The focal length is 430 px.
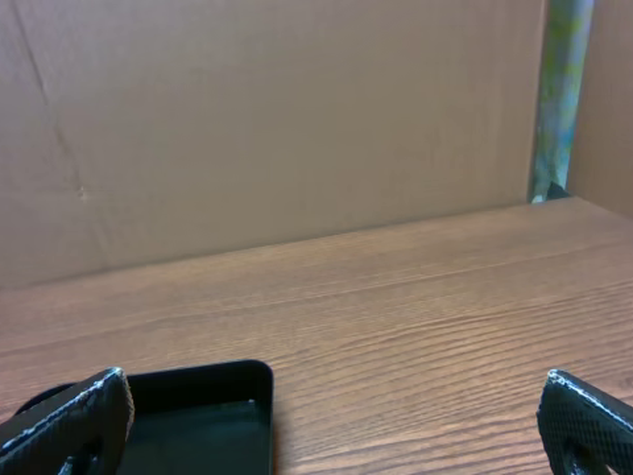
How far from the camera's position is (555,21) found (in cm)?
59.8

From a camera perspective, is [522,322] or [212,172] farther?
[212,172]

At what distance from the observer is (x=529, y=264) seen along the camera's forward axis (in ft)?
1.647

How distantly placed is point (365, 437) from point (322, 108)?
0.412 m

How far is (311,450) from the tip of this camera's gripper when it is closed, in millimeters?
238

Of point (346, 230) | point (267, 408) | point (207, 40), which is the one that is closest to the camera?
point (267, 408)

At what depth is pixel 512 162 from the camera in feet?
2.162

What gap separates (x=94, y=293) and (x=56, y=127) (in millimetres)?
209

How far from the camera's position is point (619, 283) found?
0.444 metres

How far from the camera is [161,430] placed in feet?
1.085

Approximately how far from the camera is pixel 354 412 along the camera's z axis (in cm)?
32.9

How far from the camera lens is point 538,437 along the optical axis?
0.288 m

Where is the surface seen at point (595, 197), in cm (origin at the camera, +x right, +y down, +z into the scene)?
(44.1, -6.3, 65.5)

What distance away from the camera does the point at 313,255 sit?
59.0 centimetres

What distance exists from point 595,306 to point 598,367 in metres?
0.094

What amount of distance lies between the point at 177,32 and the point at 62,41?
12.4 cm

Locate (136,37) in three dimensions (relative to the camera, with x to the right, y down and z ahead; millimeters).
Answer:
(-206, -229, 495)

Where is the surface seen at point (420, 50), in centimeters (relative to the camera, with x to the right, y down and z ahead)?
(13.8, -24.9, 56.2)

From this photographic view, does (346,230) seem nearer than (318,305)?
No

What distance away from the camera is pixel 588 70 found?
0.625m

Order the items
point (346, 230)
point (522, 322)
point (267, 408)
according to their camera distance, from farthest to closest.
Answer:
1. point (346, 230)
2. point (522, 322)
3. point (267, 408)

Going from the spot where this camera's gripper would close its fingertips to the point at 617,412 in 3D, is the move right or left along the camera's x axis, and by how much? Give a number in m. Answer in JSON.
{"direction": "right", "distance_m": 0.047}

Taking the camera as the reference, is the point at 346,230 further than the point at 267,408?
Yes

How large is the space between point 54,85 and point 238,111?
0.208 metres

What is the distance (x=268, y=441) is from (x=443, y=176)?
0.473 meters

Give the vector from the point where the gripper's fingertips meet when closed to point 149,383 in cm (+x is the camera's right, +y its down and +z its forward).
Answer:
(-13.1, 7.7, 23.7)

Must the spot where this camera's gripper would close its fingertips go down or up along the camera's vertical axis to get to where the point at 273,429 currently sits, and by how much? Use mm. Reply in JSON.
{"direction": "down", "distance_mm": 110}
